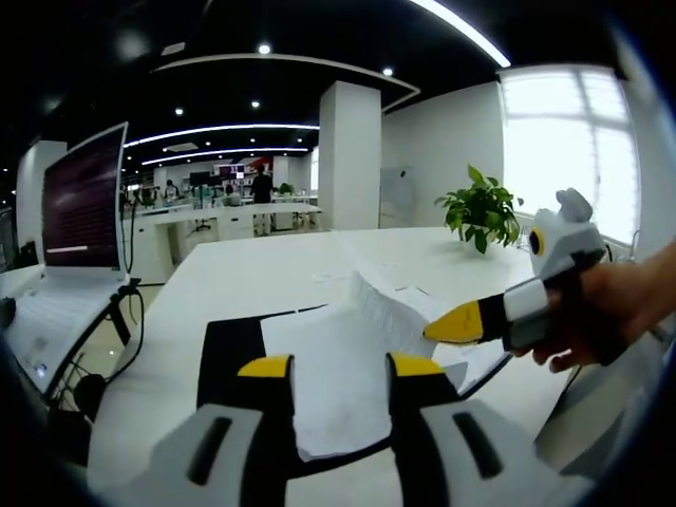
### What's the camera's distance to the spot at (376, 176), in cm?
roughly 306.7 centimetres

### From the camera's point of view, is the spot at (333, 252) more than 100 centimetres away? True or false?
false

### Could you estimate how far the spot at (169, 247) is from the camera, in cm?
roughly 221.5 centimetres

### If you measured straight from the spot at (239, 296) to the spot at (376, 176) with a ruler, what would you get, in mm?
roughly 2949 millimetres

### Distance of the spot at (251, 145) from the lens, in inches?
roughly 226.9 inches

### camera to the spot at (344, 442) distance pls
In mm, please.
roughly 171 millimetres

